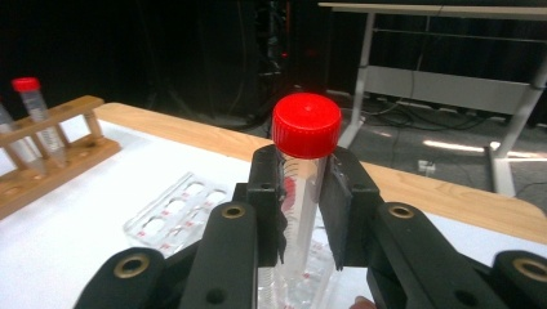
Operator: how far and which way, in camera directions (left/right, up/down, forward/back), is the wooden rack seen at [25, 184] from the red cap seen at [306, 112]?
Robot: left 31.7 centimetres, down 4.9 centimetres, forward 27.3 centimetres
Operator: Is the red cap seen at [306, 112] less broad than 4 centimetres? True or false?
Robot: true
